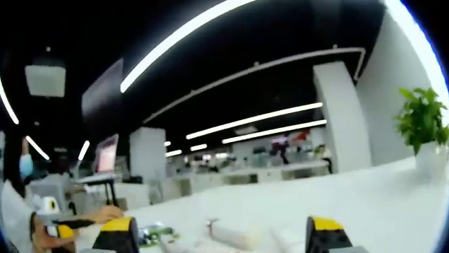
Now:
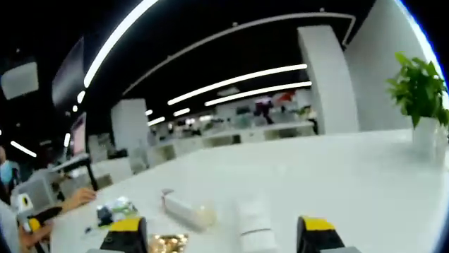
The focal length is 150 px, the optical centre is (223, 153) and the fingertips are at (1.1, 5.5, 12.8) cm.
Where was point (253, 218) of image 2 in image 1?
[292, 241]
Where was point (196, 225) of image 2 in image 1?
[245, 246]
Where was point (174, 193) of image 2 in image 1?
[220, 221]
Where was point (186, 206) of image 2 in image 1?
[237, 230]
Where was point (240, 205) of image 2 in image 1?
[278, 231]
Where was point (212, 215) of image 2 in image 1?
[258, 239]
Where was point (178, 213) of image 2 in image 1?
[227, 237]
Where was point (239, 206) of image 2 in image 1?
[278, 232]
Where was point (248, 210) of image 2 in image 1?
[287, 235]
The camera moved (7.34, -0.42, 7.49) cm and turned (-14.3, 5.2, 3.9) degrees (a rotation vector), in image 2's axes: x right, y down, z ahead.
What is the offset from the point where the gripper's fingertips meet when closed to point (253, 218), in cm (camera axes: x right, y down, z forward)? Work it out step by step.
Same point in image 1: (292, 241)
Lens distortion: too large to triangulate
Estimated depth ≈ 18.2 cm
Right of the camera ≈ 4.0 cm
Down from the camera ≈ 8.6 cm
From the fingertips = (right, down, depth) - fingertips = (4.0, 8.6, 18.2) - (1.1, 5.5, 12.8) = (2.9, 3.1, 5.4) cm
Would the fingertips close on that exact spot? no
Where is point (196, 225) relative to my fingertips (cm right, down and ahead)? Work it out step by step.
Same point in image 1: (245, 246)
Lens distortion: too large to triangulate
Estimated depth ≈ 22.2 cm
Right of the camera ≈ -4.3 cm
Down from the camera ≈ 11.6 cm
From the fingertips = (right, down, depth) - fingertips = (-4.3, 11.6, 22.2) - (1.1, 5.5, 12.8) = (-5.4, 6.1, 9.4) cm
Would the fingertips close on that exact spot? no
